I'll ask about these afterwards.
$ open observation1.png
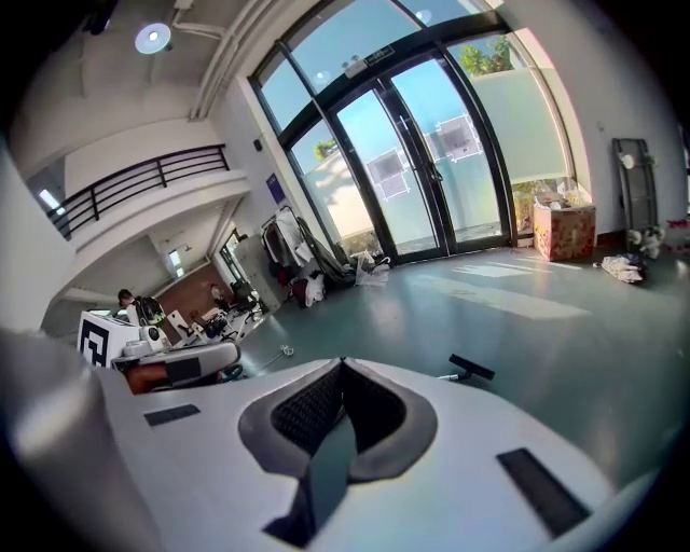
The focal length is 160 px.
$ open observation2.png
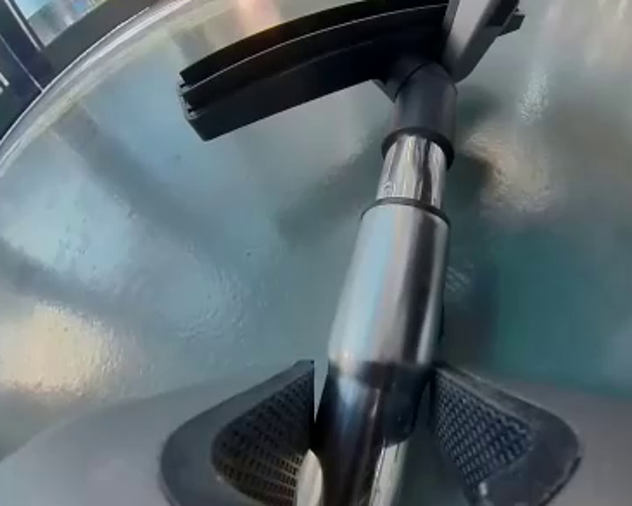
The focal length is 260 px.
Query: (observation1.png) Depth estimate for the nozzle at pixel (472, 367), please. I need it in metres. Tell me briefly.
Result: Close to 0.6 meters.
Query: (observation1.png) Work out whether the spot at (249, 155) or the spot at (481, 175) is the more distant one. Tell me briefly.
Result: The spot at (249, 155).
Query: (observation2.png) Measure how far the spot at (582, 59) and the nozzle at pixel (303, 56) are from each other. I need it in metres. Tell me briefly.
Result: About 0.4 meters, straight-line.
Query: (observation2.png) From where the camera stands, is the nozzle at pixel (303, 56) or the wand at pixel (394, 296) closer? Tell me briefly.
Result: The wand, it seems.
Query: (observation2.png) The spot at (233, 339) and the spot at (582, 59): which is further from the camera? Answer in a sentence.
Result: I think the spot at (582, 59).
